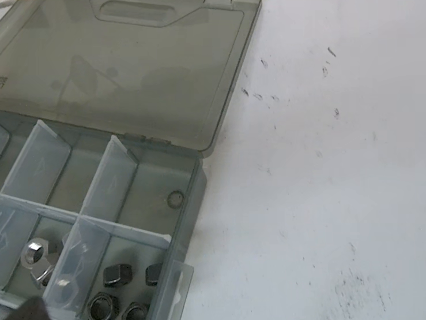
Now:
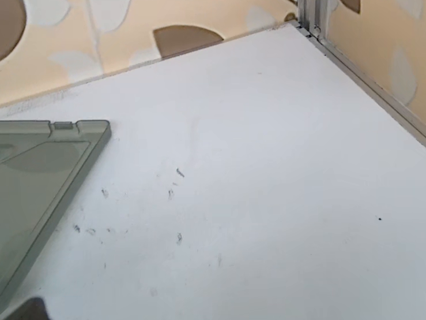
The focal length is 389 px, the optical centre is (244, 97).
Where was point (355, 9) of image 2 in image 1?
out of view
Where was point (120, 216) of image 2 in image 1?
[280, 86]
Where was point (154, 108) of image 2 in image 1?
out of view
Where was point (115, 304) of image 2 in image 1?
[287, 159]
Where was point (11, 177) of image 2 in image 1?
[179, 39]
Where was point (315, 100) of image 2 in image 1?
out of view
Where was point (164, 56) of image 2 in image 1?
out of view
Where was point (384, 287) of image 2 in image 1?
out of view
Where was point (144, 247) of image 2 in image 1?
[306, 116]
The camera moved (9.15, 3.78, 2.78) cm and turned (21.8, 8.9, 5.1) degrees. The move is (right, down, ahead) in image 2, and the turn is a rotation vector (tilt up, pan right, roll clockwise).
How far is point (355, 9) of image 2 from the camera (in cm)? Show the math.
In image 1: out of view, so can't triangulate
Estimated depth ~ 54.5 cm
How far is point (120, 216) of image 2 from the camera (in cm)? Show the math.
In image 1: (280, 86)
Lens distortion: small, but non-square pixels can throw off triangulation
Estimated depth ~ 34.0 cm
